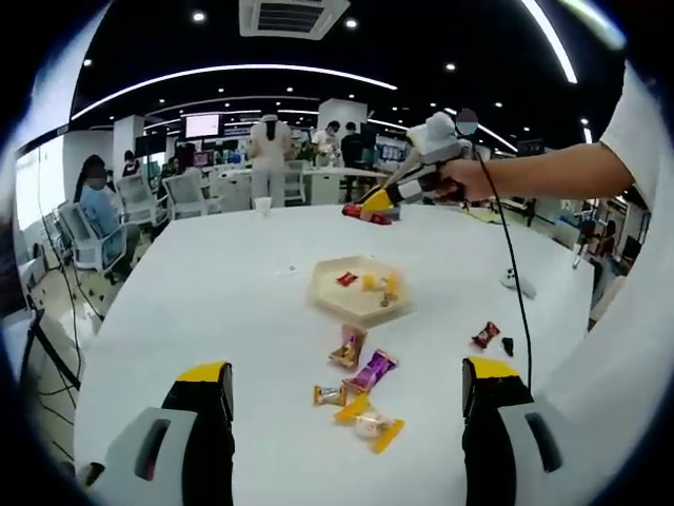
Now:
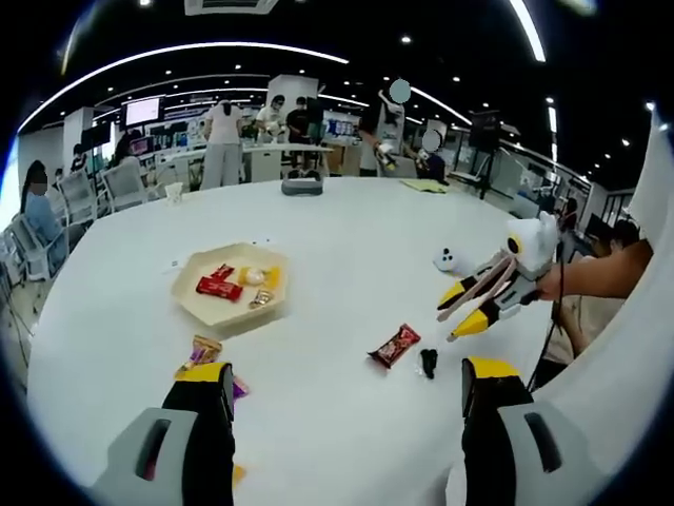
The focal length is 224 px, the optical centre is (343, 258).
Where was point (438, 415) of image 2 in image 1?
hidden
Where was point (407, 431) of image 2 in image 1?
hidden
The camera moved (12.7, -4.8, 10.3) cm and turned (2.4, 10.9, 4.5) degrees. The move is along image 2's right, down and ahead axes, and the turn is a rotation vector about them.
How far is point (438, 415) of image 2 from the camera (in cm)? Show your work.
Match in image 1: hidden, so can't triangulate
Depth by eye ~ 20.6 cm
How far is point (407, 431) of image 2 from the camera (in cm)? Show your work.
Match in image 1: hidden, so can't triangulate
Depth by eye ~ 19.1 cm
